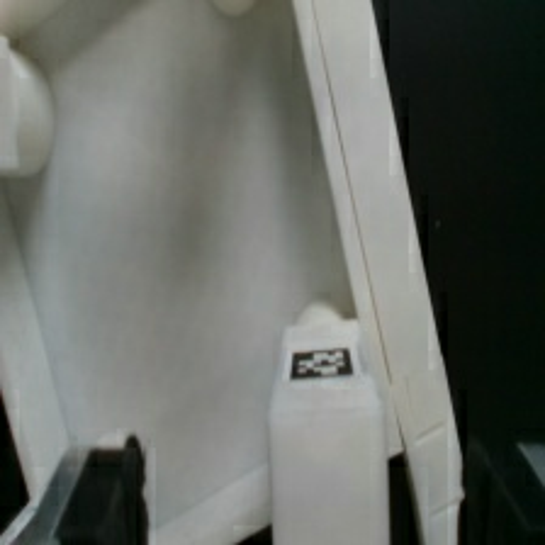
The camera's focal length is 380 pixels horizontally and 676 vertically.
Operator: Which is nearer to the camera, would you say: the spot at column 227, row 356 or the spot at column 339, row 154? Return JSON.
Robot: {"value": "spot at column 339, row 154"}
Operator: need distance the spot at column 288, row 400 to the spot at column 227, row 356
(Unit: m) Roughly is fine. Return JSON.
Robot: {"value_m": 0.09}
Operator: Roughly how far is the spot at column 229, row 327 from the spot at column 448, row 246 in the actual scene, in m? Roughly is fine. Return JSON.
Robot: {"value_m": 0.11}
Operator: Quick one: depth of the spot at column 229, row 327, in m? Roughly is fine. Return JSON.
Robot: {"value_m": 0.19}
